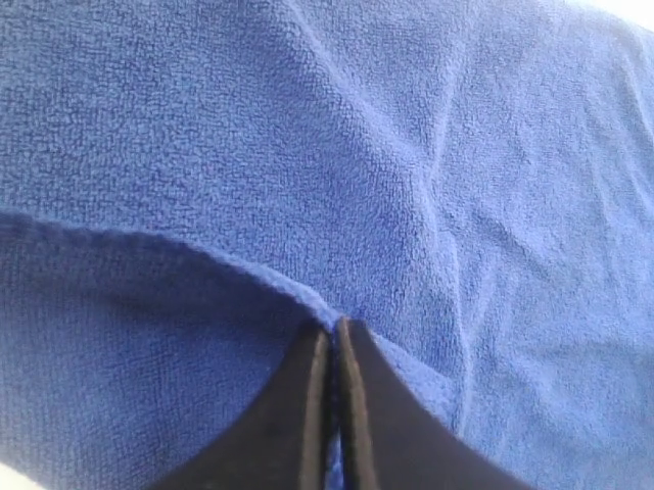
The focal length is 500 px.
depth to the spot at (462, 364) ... 166 mm
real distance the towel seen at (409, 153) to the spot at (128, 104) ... 89 mm
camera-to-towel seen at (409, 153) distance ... 170 mm
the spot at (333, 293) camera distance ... 146 mm
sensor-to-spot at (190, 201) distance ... 129 mm
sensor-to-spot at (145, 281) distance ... 118 mm
